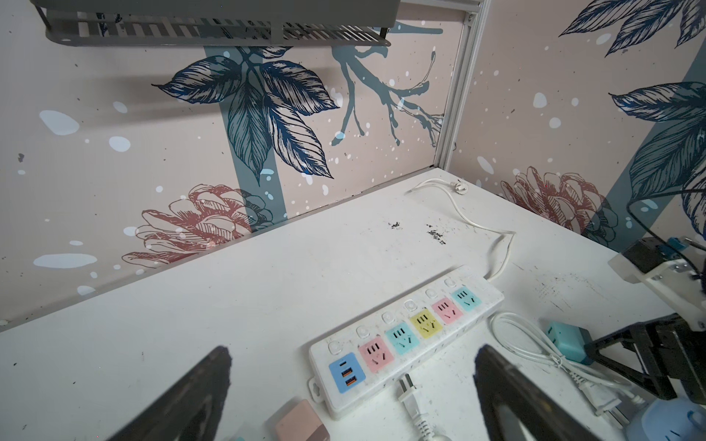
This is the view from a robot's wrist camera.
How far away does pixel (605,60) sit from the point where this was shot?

19 in

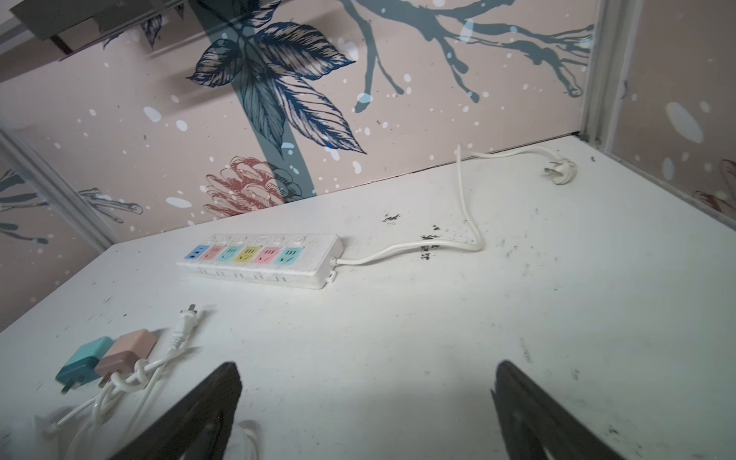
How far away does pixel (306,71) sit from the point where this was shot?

19 in

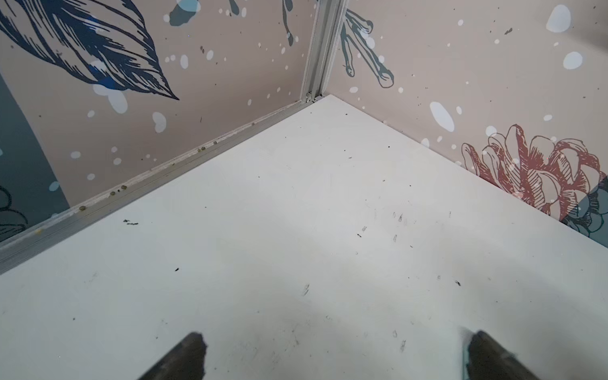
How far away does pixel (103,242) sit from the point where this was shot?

10 in

